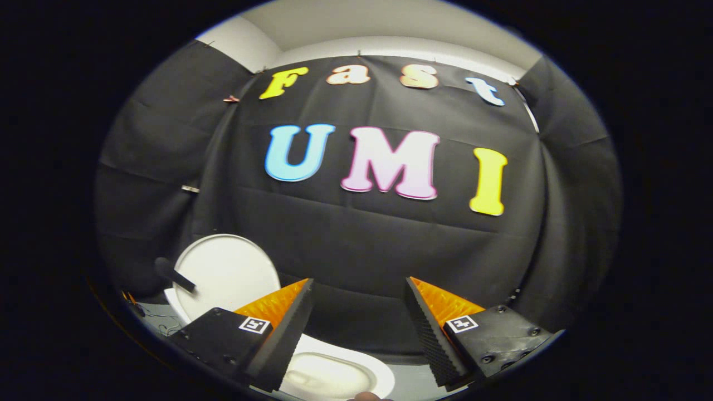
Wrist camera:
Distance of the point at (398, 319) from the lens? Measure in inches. 22.7 in
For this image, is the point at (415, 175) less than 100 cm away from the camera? yes
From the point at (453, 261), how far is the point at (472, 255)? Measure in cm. 7.8 cm
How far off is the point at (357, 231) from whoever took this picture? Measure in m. 0.646 m
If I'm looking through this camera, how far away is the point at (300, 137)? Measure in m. 0.752 m
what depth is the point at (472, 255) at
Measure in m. 0.553 m
